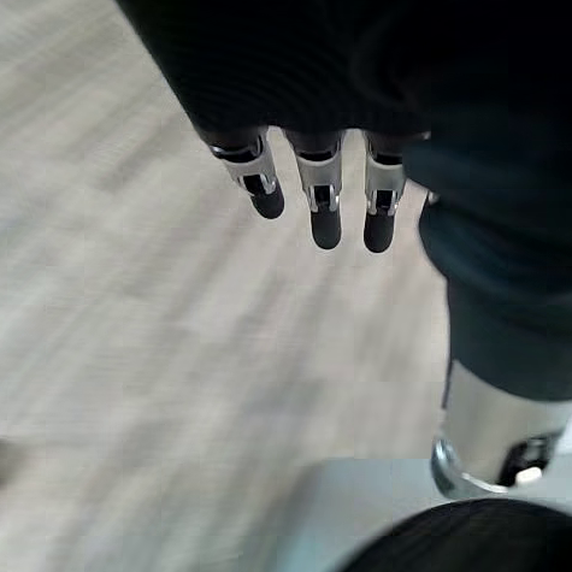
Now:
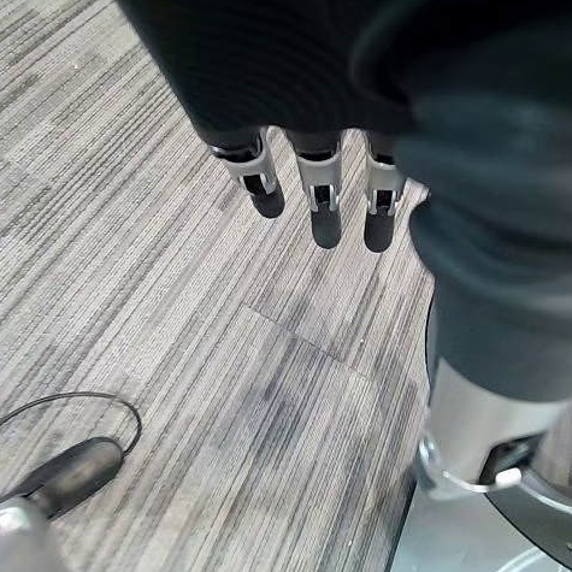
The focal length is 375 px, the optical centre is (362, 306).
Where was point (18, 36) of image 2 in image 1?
out of view
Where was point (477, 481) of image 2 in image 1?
on the gripper
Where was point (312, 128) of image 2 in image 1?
on the gripper
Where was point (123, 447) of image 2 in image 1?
out of view
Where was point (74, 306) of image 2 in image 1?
out of view
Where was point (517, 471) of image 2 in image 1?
on the gripper
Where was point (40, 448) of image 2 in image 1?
out of view
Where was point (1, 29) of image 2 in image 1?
out of view
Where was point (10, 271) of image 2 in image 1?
out of view
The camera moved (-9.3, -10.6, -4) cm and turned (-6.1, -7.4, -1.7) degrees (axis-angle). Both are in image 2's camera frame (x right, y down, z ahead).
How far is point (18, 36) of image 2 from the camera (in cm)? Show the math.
In image 1: out of view, so can't triangulate
Depth by eye ≈ 55.3 cm
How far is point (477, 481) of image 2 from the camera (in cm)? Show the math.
In image 1: it moves with the camera, so can't triangulate
Depth by eye ≈ 9.5 cm
